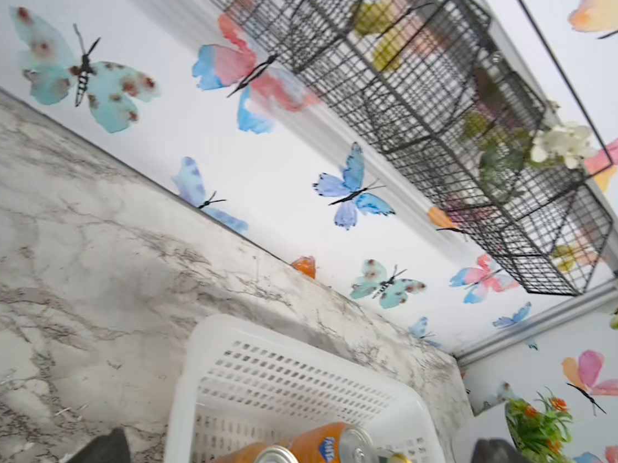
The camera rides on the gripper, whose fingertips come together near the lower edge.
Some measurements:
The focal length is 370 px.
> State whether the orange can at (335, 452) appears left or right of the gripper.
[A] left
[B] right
[B] right
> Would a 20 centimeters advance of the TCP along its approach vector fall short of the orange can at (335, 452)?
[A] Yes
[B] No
[B] No
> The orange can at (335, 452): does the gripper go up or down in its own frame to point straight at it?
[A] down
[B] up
[A] down
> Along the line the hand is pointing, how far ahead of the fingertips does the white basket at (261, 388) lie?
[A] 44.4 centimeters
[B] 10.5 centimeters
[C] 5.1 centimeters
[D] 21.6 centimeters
[D] 21.6 centimeters
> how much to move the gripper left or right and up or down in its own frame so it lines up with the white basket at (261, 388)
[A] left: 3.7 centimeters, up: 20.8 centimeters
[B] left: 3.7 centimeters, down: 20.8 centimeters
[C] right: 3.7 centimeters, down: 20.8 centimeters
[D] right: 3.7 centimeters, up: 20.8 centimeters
[B] left: 3.7 centimeters, down: 20.8 centimeters
